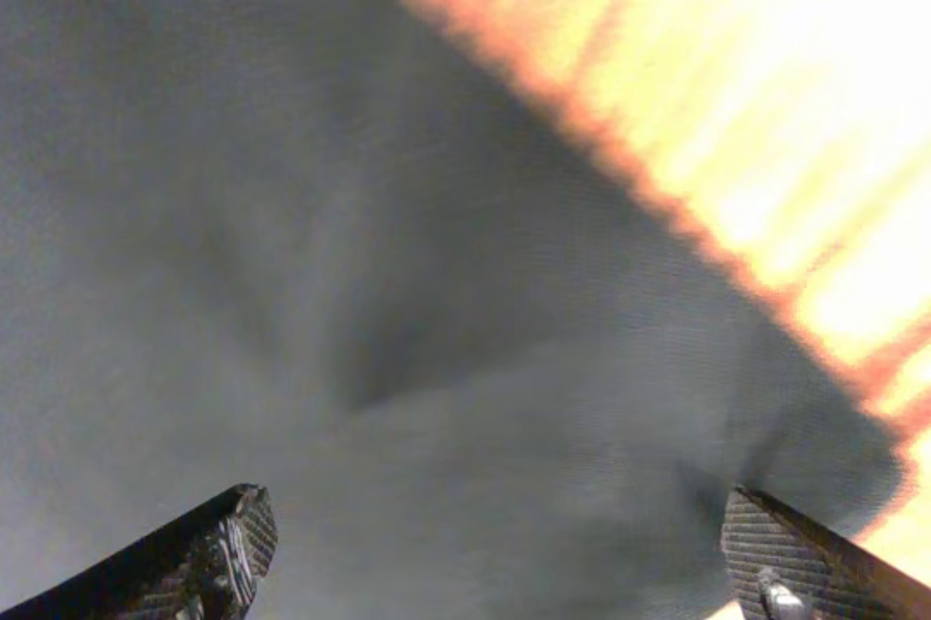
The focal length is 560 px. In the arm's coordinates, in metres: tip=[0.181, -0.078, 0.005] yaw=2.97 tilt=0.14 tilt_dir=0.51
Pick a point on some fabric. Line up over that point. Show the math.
Fabric: pixel (826, 130)
Going straight down, the gripper lands at: (507, 438)
Error right in the picture ≈ 0.043 m
Error up in the picture ≈ 0.061 m
Picture right, in the arm's axes = (cos(yaw), sin(yaw)) = (cos(2.97), sin(2.97)) = (-0.985, 0.171)
Picture up, in the arm's axes = (-sin(yaw), cos(yaw)) = (-0.171, -0.985)
Move = error right × picture right + error up × picture up = 0.043 × (-0.985, 0.171) + 0.061 × (-0.171, -0.985) = (-0.053, -0.053) m
New position = tip + move = (0.181, -0.078) + (-0.053, -0.053) = (0.128, -0.131) m
Distance to move = √((-0.053)² + (-0.053)²) = 0.075 m
Lined up to begin with (within 0.02 m)? 0.075 ≥ 0.02, so no
